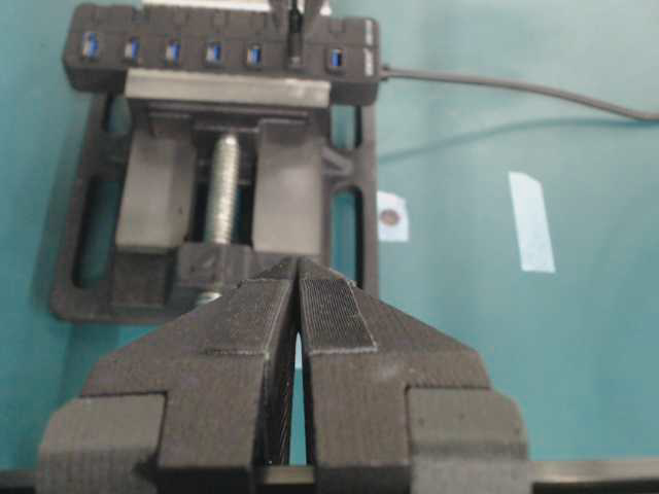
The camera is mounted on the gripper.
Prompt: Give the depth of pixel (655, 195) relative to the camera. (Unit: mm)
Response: 372

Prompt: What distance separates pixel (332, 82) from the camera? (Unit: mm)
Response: 320

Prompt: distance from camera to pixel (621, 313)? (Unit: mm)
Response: 337

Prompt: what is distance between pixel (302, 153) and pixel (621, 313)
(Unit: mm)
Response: 184

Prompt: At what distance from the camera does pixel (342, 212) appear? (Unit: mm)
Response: 350

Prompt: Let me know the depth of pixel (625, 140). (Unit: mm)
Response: 388

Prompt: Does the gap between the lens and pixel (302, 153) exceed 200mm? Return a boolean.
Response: True

